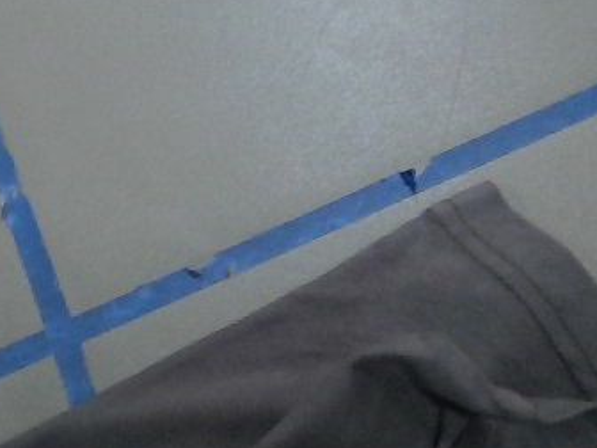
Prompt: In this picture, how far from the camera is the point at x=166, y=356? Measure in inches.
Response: 10.3 inches.

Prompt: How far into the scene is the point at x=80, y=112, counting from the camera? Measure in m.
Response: 0.306 metres.

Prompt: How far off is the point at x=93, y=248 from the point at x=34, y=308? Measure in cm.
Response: 2.9 centimetres.

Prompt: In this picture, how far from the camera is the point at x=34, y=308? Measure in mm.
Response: 272 millimetres.

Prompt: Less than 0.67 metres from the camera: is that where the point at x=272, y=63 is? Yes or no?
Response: Yes.

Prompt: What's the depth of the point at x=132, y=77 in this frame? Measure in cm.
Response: 31.1 centimetres.

